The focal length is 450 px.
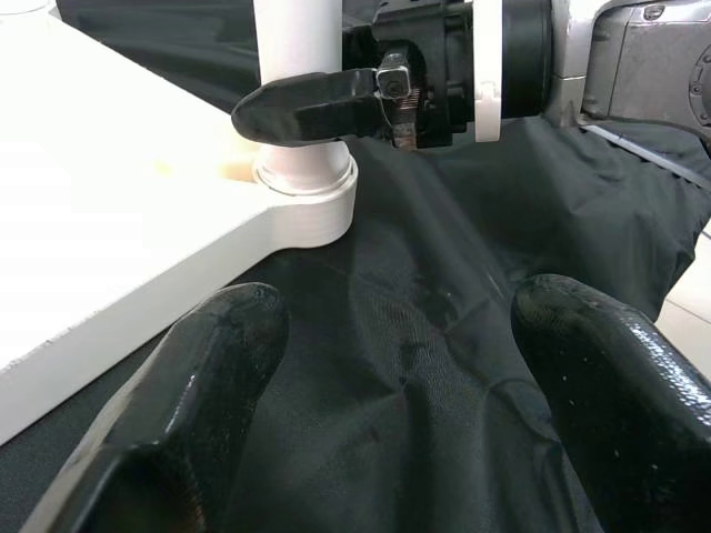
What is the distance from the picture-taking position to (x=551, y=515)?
153 mm

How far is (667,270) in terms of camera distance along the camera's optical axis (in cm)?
24.7

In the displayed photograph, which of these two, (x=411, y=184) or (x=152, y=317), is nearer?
(x=152, y=317)

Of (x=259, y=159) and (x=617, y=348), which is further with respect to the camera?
(x=259, y=159)

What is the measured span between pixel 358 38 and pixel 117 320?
0.15 meters

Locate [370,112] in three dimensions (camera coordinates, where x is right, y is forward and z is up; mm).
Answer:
(4, 166, 56)

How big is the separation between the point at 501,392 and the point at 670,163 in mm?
251

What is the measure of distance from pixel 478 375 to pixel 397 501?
0.06 m

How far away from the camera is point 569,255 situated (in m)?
0.24

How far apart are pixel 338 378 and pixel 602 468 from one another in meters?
0.12

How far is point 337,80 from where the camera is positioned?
0.17 m

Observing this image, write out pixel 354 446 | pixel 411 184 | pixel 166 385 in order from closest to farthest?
1. pixel 166 385
2. pixel 354 446
3. pixel 411 184

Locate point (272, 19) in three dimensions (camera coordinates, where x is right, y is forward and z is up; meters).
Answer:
(-0.034, 0.174, 0.096)

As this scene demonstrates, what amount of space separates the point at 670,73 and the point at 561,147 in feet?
0.57

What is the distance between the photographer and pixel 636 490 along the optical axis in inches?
2.46

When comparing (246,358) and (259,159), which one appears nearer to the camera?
(246,358)

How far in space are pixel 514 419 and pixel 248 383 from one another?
0.13 metres

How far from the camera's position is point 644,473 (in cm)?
6.1

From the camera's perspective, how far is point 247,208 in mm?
210

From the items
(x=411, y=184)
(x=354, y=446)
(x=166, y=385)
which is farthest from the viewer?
(x=411, y=184)

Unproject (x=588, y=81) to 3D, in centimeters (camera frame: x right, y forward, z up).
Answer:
(8.4, 16.5, 6.8)

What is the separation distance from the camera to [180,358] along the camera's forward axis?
65 mm

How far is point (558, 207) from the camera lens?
0.888ft
